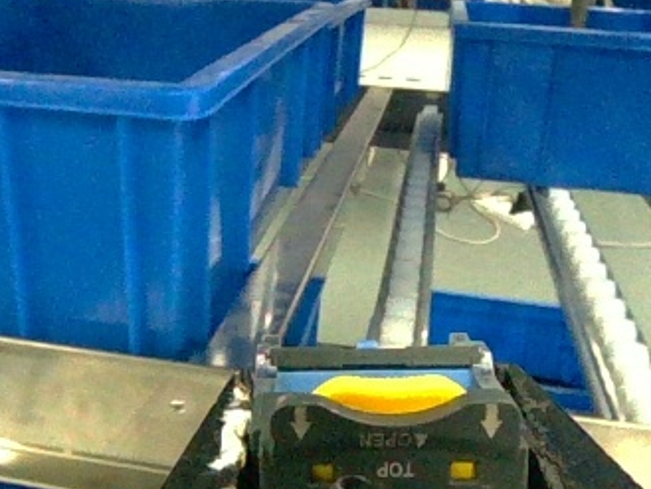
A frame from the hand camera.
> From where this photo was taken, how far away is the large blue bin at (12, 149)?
roughly 0.405m
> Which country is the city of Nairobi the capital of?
Nairobi is the capital of Kenya.
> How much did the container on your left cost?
I can't tell what it cost from the photo.
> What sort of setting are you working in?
An indoor storage rack with roller tracks
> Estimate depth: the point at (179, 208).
roughly 0.412m
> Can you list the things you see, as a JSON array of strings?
["blue plastic bins", "roller tracks", "metal rails", "cables", "black and yellow gripper device"]
